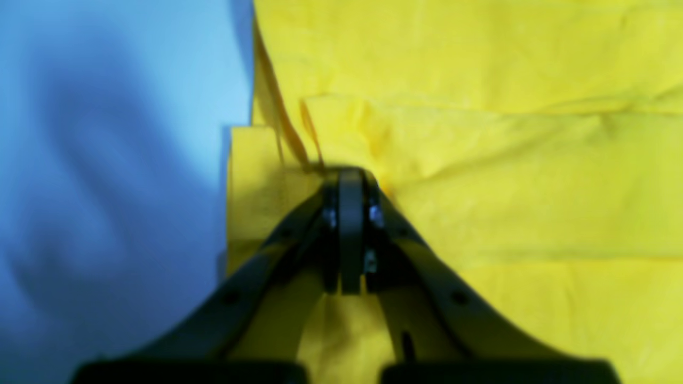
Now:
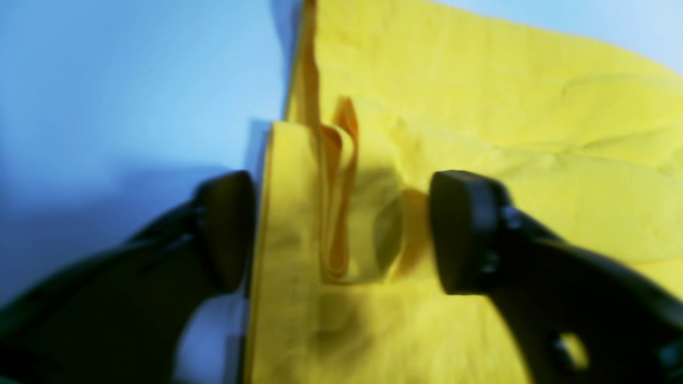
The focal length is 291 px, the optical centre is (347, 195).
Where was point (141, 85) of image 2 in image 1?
[159, 100]
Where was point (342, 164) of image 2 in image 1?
[310, 162]
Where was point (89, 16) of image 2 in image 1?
[120, 46]
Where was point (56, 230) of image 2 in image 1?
[117, 222]
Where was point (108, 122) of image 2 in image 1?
[139, 135]
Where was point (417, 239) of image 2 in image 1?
hidden
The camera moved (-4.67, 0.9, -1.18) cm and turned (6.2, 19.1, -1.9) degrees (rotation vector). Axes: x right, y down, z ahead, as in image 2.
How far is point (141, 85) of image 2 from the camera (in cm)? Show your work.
Same point in image 1: (159, 100)
Lens distortion: small
Corrected for the turn = (159, 100) rotated by (-6.2, -19.1, 1.9) degrees = (-8, 98)
Shift in x = -8 − 141 = -149 px
Pixels from centre = -8 − 347 = -355 px
Depth = (focal length × move right − pixels from centre × move ahead) / shift = (291 × (-4.67) − (-355) × (-1.18)) / (-149) = (-1358.97 − 418.9) / (-149) = -1777.87 / (-149) = 11.9 cm
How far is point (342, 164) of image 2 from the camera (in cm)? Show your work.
Same point in image 1: (310, 162)
Lens distortion: small
Corrected for the turn = (310, 162) rotated by (-6.2, -19.1, 1.9) degrees = (204, 189)
Shift in x = 204 − 342 = -138 px
Pixels from centre = 204 − 347 = -143 px
Depth = (focal length × move right − pixels from centre × move ahead) / shift = (291 × (-4.67) − (-143) × (-1.18)) / (-138) = (-1358.97 − 168.74) / (-138) = -1527.71 / (-138) = 11.1 cm
